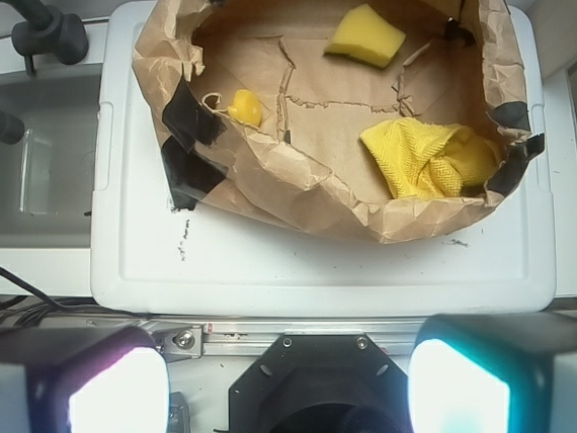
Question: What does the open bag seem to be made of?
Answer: Brown paper

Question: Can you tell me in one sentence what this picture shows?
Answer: An open brown paper bag patched with black tape sits on a white surface beside a sink, holding a yellow cloth, a yellow sponge-like block and a small yellow object, with parts of a gripper at the bottom of the view.

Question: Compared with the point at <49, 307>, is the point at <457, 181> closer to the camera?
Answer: yes

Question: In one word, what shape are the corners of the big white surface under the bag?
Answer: Rounded

